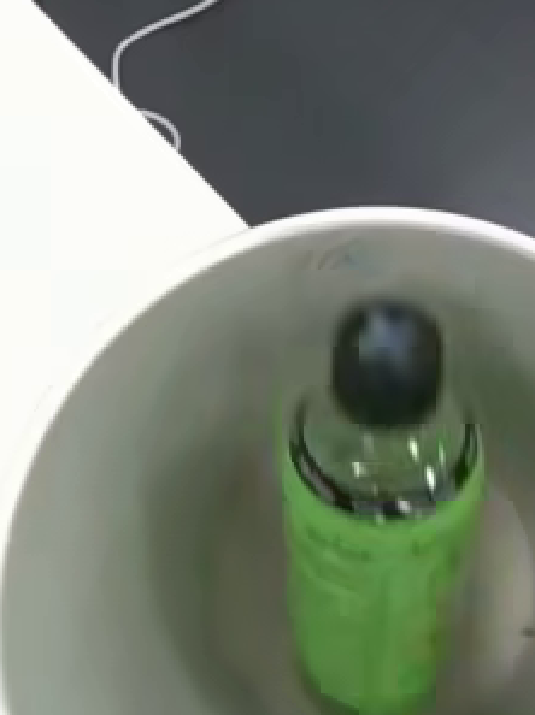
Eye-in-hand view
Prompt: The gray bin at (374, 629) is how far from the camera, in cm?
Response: 32.8

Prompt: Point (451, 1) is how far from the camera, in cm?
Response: 134.5

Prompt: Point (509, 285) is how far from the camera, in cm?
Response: 27.6

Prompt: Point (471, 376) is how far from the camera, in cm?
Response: 35.2

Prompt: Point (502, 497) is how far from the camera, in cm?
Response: 42.7

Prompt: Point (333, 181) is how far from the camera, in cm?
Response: 129.6

